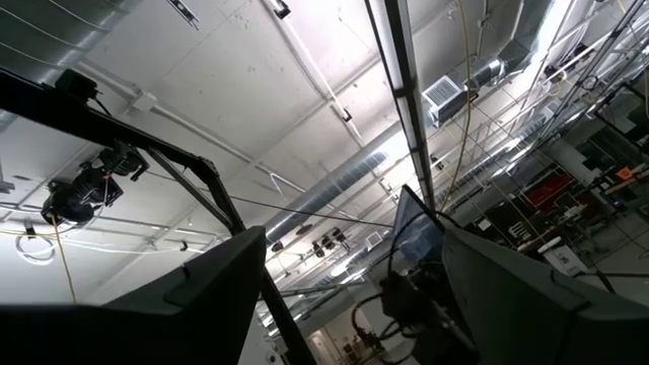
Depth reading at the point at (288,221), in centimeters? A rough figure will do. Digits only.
398

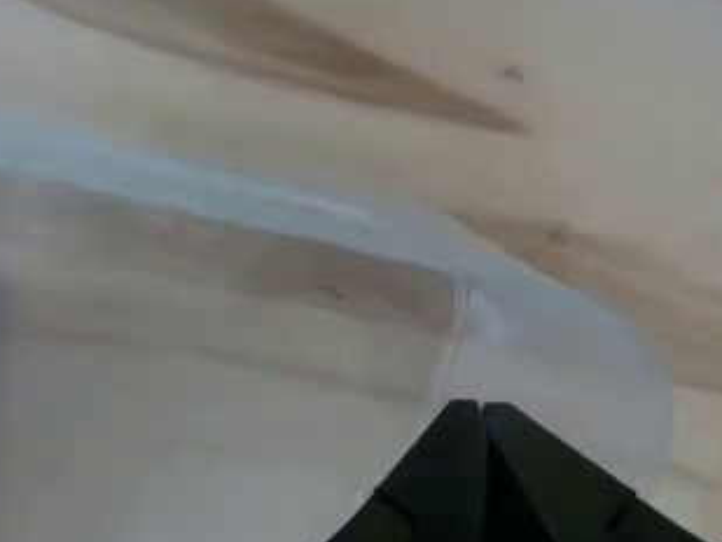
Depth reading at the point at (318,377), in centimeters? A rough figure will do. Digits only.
18

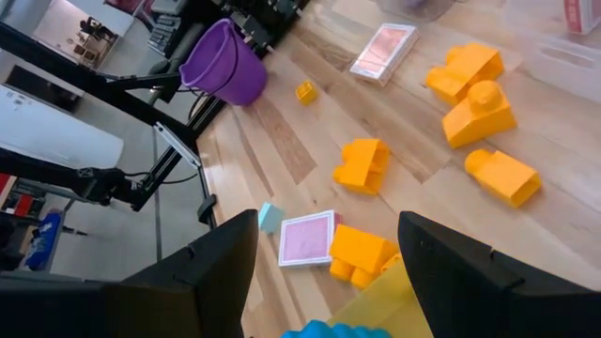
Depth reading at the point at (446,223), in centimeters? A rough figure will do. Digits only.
31

